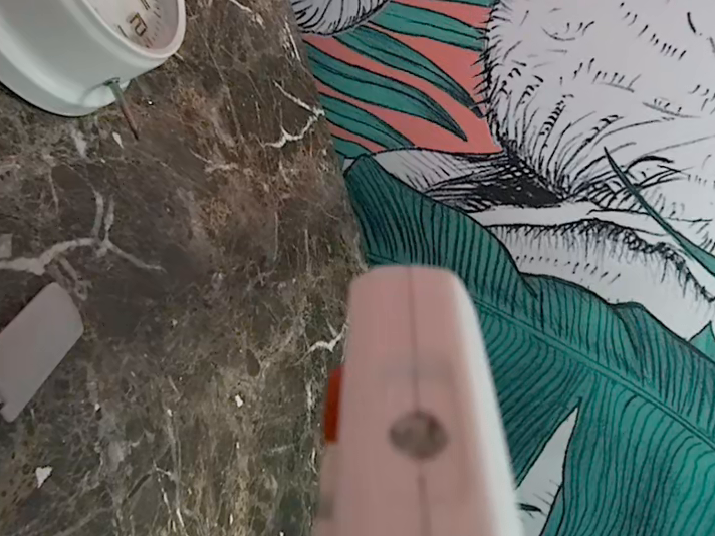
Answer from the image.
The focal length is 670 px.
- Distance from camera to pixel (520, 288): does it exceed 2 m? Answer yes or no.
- No
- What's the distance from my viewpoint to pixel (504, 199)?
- 0.736 m
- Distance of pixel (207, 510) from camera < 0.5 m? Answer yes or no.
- Yes
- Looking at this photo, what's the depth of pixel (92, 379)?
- 0.310 m
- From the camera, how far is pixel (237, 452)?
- 0.401 m
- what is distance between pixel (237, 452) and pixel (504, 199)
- 0.439 m
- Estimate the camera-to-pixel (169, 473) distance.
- 0.345 m
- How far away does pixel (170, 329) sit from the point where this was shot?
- 0.370 m
